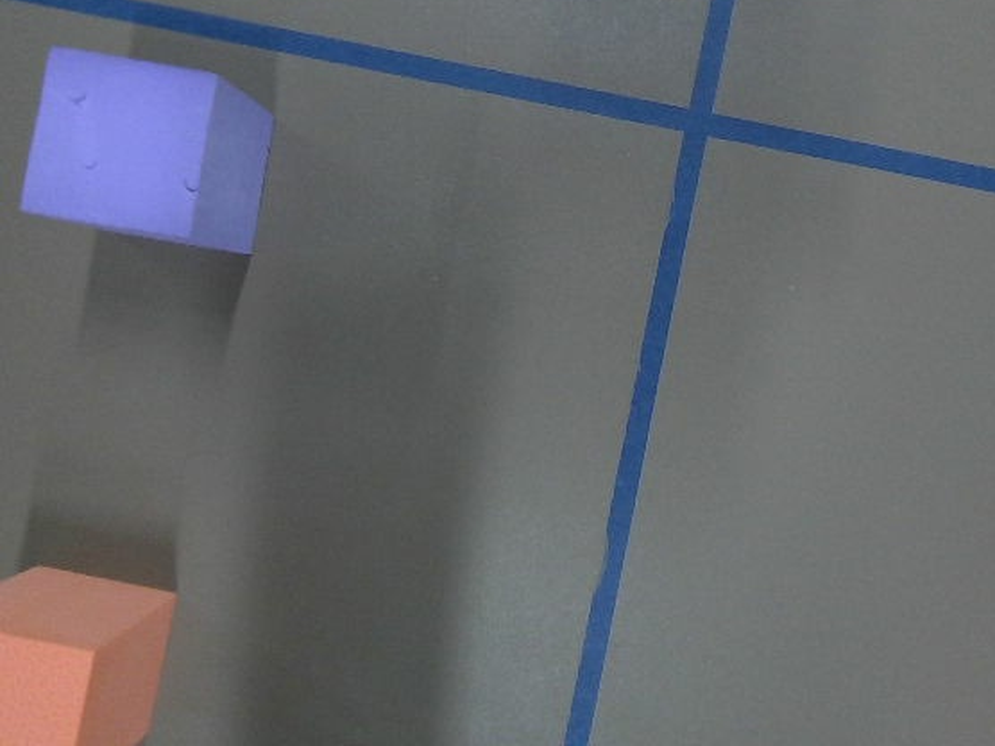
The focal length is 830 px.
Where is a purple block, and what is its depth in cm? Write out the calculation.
Position in the image: (153, 151)
Opposite edges: (135, 232), (166, 65)
Size in the image = sqrt((166 - 135)**2 + (232 - 65)**2) = 170 px
Real size ~ 6.1 cm
Depth = focal length * real size / size in the image = 830 * 6.1 / 170 = 29.8 cm
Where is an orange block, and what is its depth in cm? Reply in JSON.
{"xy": [81, 637], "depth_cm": 29.9}
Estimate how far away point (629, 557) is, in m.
0.358
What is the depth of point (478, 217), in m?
0.358
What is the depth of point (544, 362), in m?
0.358
